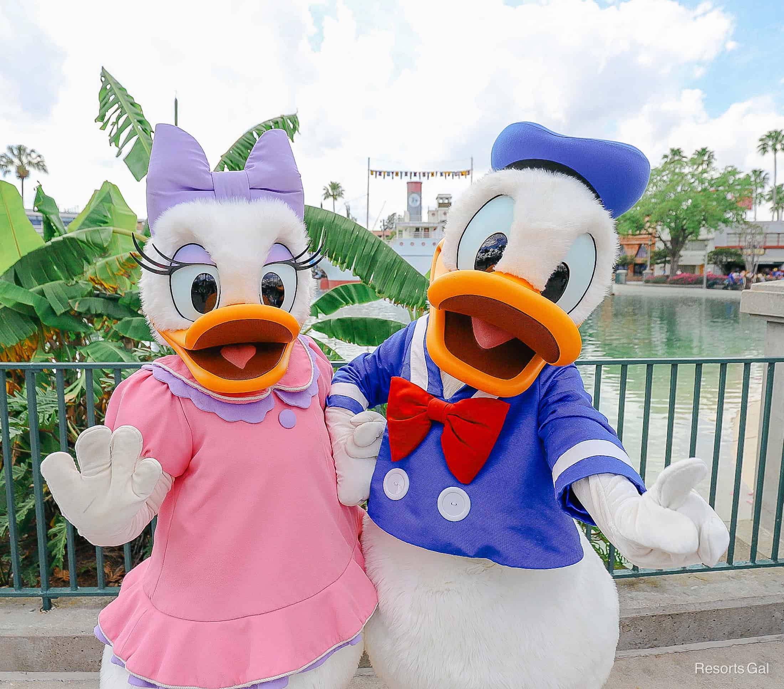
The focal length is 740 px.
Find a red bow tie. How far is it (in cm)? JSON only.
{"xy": [457, 423], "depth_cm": 185.4}
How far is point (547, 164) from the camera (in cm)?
187.5
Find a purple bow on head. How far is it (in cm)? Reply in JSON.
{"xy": [200, 182], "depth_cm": 191.5}
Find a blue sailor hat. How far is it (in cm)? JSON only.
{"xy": [576, 161], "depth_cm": 184.8}
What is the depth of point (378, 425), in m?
2.023
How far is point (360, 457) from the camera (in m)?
2.009
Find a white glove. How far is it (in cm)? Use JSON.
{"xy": [656, 517], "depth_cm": 156.1}
